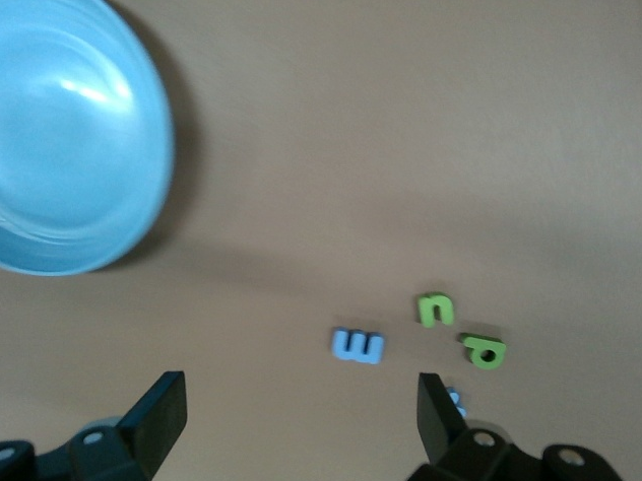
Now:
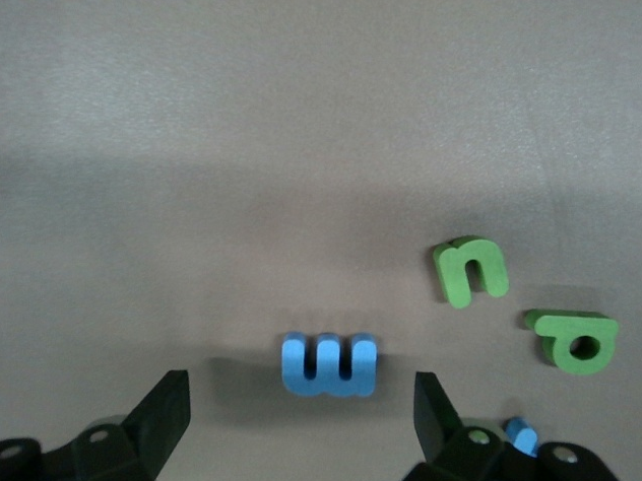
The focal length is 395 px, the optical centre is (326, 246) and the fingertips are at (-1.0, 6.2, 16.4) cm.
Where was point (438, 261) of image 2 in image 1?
[419, 303]
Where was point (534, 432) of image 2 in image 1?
[457, 395]
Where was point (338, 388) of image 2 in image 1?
[360, 357]
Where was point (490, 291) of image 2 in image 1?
[443, 321]
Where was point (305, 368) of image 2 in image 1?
[345, 345]
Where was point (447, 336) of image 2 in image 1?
[419, 340]
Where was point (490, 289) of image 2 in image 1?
[444, 320]
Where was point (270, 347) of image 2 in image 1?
[328, 332]
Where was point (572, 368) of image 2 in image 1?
[481, 365]
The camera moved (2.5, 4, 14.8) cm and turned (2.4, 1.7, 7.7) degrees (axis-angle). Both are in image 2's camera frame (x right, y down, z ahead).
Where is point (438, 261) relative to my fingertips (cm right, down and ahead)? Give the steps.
Match in image 1: (419, 303)
Lens distortion: small
With the camera's turn undone = (419, 303) rotated by (-2.4, -1.7, -7.7) degrees = (415, 307)
Disparity in y = 307 − 261 = 46 px
Pixels from centre = 307 − 246 = 61 px
Depth = (focal length × move down − pixels from centre × move ahead) ÷ disparity = (395 × 4 − 61 × 14.8) ÷ 46 = (1580 − 902.8) ÷ 46 = 677.2 ÷ 46 = 14.7 cm
Right of the camera = (x − centre x) × depth ÷ focal length = (438 − 326) × 14.7 ÷ 395 = 4.2 cm
Down from the camera = (y − centre y) × depth ÷ focal length = (261 − 246) × 14.7 ÷ 395 = 0.6 cm
From the fingertips = (right, down, depth) − fingertips = (4.2, 0.6, 14.7) − (-1.0, 6.2, 16.4) = (5.2, -5.6, -1.7) cm
Between the fingers? no
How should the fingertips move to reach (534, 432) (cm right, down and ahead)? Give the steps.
Match in image 1: (457, 395)
Lens distortion: small
With the camera's turn undone = (457, 395) rotated by (-2.4, -1.7, -7.7) degrees = (466, 394)
Disparity in x = 466 − 534 = -68 px
Pixels from centre = 466 − 326 = 140 px
Depth = (focal length × move right − pixels from centre × move ahead) ÷ disparity = (395 × 2.5 − 140 × 14.8) ÷ (-68) = (987.5 − 2072) ÷ (-68) = -1084.5 ÷ (-68) = 15.9 cm
Right of the camera ≈ 8.5 cm
Down from the camera ≈ 7.6 cm
From the fingertips = (right, down, depth) − fingertips = (8.5, 7.6, 15.9) − (-1.0, 6.2, 16.4) = (9.5, 1.4, -0.5) cm
Between the fingers? no
